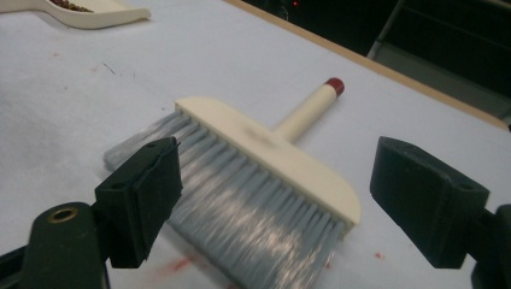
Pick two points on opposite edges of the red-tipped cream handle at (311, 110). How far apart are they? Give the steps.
Actual span ≈ 2.1 cm
Endpoints: (303, 102), (318, 117)
Span in the image = √((318 − 303)² + (117 − 102)²) = 21 px
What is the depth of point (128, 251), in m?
0.067
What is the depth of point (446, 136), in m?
0.304
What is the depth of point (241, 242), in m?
0.147
